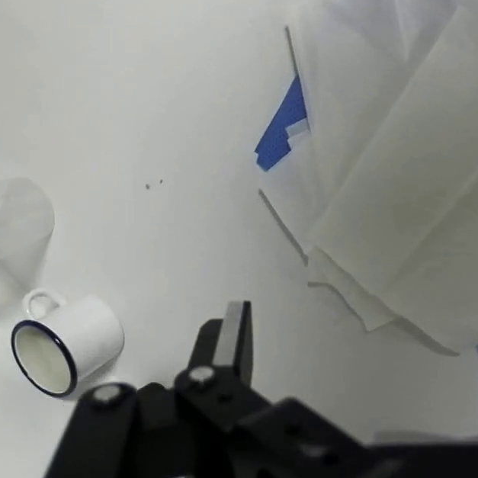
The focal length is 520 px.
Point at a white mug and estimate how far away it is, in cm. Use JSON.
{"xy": [67, 340], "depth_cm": 53.2}
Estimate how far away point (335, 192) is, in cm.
40.4
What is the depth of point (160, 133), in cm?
47.2
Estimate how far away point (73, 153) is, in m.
0.531
